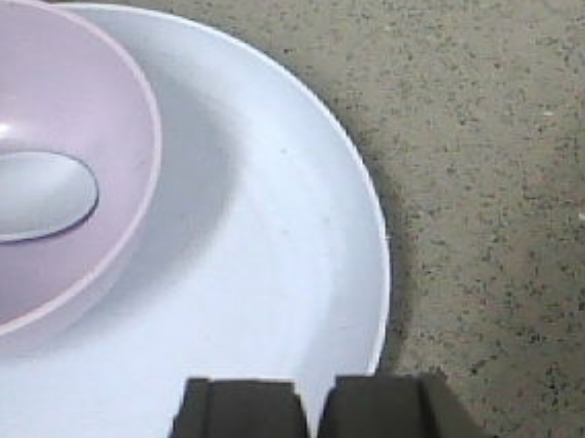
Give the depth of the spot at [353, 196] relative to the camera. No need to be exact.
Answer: 364 mm
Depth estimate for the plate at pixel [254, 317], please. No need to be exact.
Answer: 357 mm
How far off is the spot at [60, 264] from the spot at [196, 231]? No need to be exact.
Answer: 49 mm
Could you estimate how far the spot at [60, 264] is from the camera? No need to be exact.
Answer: 359 mm
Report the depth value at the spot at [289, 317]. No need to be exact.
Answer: 357 mm
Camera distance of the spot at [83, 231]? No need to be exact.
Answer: 365 mm
